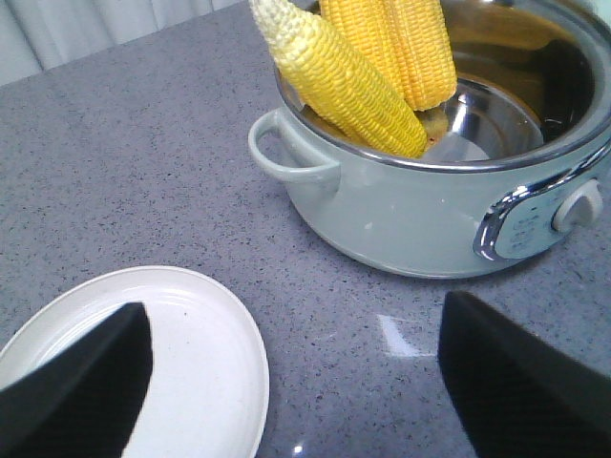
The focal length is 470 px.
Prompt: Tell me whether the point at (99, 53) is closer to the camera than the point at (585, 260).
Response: no

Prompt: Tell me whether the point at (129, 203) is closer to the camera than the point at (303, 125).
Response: no

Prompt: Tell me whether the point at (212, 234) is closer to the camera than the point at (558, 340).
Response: no

